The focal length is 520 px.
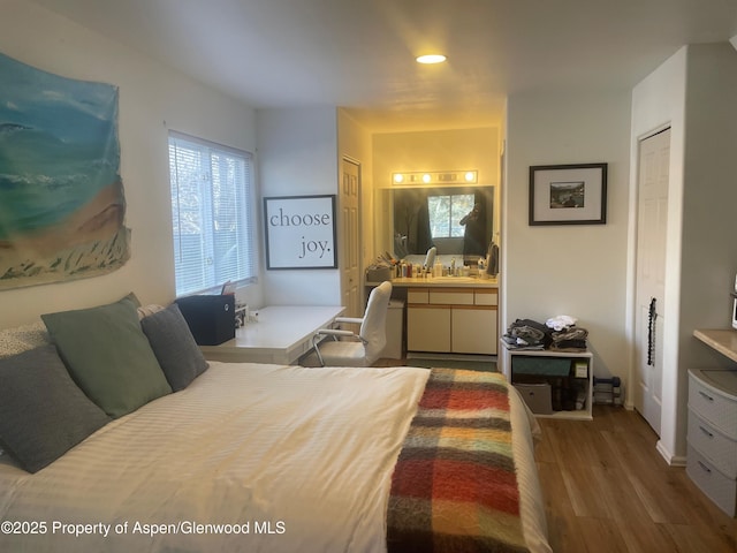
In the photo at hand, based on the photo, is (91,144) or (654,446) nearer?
(91,144)

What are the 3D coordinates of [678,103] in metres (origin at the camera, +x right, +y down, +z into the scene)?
(1.78, -1.00, 2.96)

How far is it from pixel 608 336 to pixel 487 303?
51.2 inches

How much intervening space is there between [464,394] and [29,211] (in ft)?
6.67

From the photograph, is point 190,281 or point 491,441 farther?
point 190,281

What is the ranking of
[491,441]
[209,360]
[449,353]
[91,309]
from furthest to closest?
[449,353] > [209,360] > [91,309] > [491,441]

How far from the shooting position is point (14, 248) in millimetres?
2123

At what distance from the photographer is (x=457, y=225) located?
5.70 meters

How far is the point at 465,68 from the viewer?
3.27m

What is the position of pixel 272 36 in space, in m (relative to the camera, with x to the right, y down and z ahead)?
(-0.49, -1.23, 2.63)

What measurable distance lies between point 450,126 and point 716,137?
9.11 ft

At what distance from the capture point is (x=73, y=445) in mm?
1797

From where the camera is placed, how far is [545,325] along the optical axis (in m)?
4.02

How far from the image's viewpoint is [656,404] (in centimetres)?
344

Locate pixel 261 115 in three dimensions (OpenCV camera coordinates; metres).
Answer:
(-0.91, -1.36, 4.38)

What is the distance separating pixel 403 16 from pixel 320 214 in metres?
2.16

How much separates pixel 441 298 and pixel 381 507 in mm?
3872

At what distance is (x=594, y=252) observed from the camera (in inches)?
156

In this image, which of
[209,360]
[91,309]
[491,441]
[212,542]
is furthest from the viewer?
[209,360]

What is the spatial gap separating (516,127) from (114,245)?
2970 millimetres

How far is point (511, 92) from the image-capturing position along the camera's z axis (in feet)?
12.8

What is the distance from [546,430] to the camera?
3600 millimetres

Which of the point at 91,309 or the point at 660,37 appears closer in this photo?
the point at 91,309
